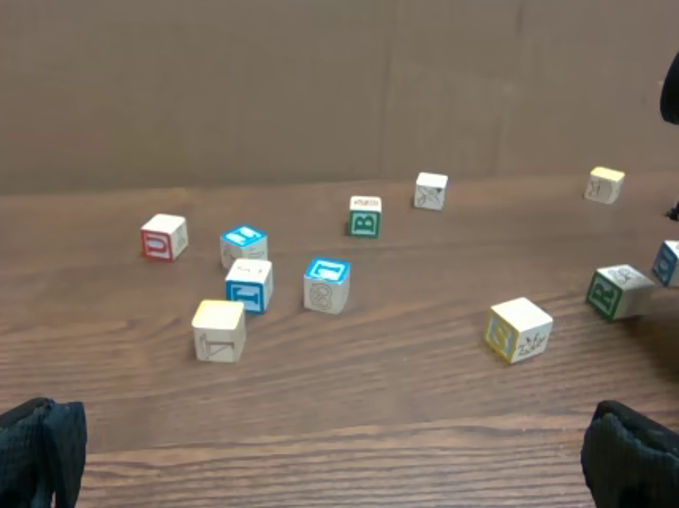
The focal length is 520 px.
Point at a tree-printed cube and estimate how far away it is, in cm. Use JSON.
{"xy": [619, 293], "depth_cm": 38.5}
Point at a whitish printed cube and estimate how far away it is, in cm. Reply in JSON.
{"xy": [518, 331], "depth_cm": 33.8}
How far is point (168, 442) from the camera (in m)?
0.292
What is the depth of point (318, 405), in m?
0.319
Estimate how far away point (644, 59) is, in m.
0.609
